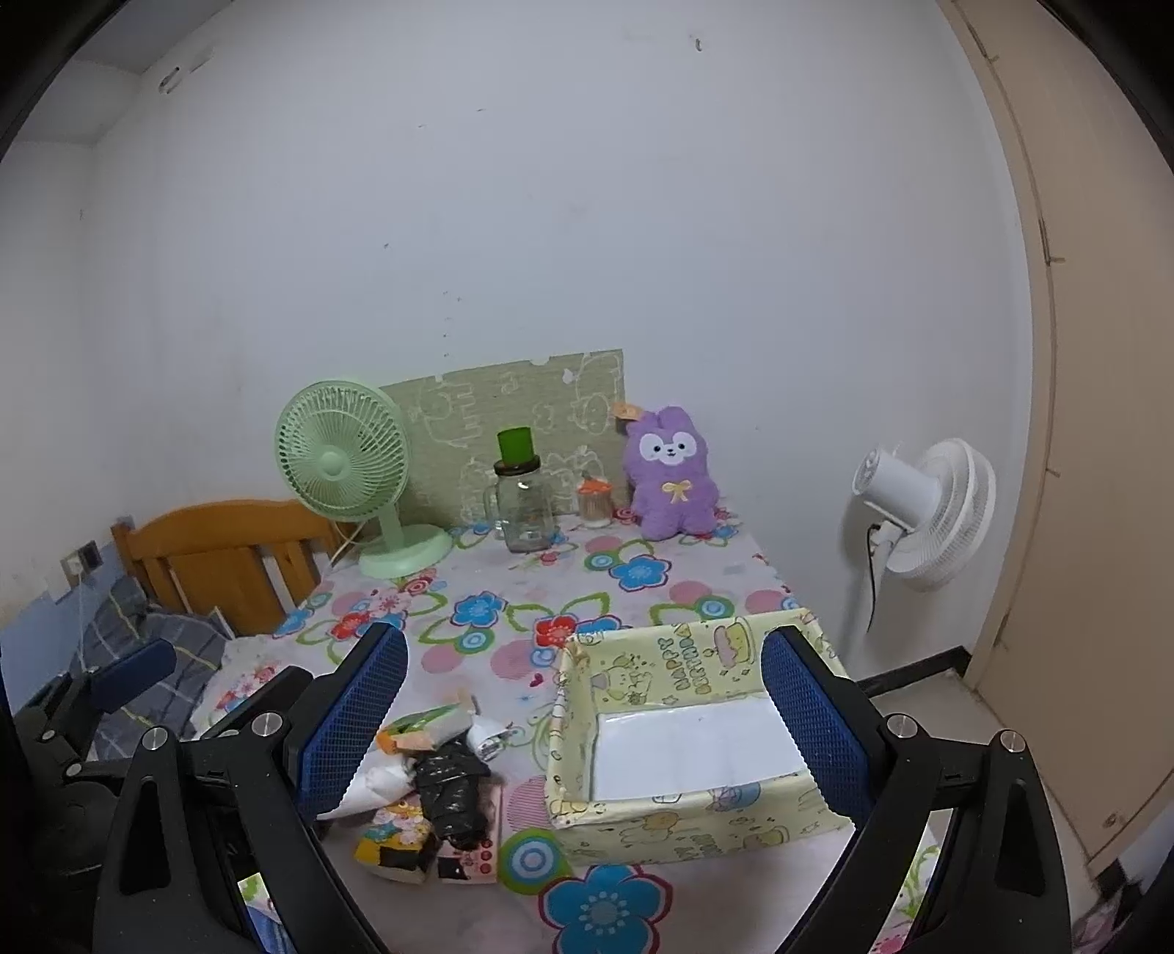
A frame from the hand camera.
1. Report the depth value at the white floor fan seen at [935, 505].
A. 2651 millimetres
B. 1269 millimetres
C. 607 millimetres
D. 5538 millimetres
C
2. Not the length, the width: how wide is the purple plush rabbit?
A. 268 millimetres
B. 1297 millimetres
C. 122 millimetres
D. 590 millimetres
C
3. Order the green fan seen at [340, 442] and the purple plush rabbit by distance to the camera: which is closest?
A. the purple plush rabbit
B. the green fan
B
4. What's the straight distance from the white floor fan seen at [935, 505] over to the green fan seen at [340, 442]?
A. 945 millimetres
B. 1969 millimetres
A
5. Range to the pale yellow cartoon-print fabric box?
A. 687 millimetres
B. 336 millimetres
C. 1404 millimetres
B
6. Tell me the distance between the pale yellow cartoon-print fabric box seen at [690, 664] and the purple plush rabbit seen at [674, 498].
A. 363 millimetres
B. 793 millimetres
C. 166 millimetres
A
